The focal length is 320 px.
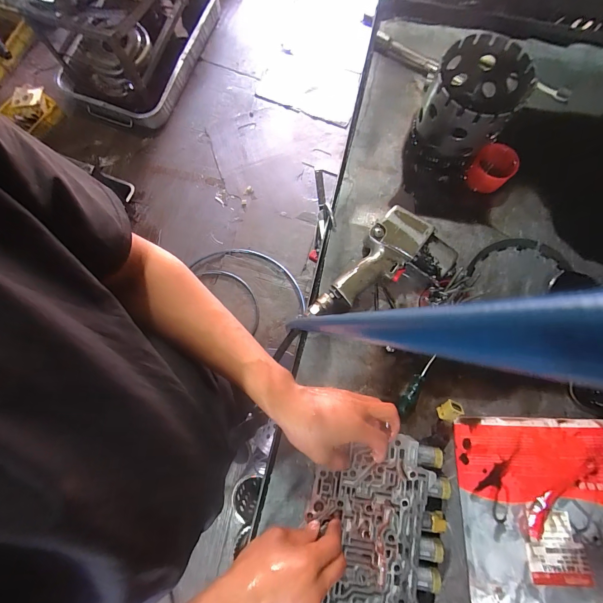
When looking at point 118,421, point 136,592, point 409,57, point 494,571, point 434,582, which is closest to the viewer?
point 118,421

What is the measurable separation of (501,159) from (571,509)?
574 millimetres

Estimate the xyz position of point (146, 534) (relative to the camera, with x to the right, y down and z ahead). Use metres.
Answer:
(-0.116, 0.175, 0.242)

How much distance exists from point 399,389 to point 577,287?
330 millimetres

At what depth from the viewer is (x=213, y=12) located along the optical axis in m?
2.064

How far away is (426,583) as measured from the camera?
0.398 meters

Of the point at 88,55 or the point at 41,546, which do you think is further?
the point at 88,55

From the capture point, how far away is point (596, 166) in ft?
2.195

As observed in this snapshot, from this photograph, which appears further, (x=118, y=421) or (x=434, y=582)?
(x=434, y=582)

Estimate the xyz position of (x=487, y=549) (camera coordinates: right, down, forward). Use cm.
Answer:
(26.9, 35.8, 46.8)

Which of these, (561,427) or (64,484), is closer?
(64,484)

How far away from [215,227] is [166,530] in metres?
1.356

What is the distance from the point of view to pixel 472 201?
2.033 ft

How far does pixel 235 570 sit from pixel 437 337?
426 mm

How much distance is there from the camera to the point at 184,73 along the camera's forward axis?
68.24 inches

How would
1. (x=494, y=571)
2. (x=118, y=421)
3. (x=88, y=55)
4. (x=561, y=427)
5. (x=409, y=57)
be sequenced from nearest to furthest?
1. (x=118, y=421)
2. (x=494, y=571)
3. (x=561, y=427)
4. (x=409, y=57)
5. (x=88, y=55)

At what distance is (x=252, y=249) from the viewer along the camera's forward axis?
1.438 metres

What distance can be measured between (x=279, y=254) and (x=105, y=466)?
4.149 feet

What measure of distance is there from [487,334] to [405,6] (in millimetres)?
688

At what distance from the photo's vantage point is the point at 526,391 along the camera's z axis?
53.3 cm

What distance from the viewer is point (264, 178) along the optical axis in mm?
1548

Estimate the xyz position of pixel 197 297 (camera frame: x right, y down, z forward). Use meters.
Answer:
(-0.116, -0.004, 0.359)

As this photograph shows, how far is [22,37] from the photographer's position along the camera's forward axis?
1.898 m
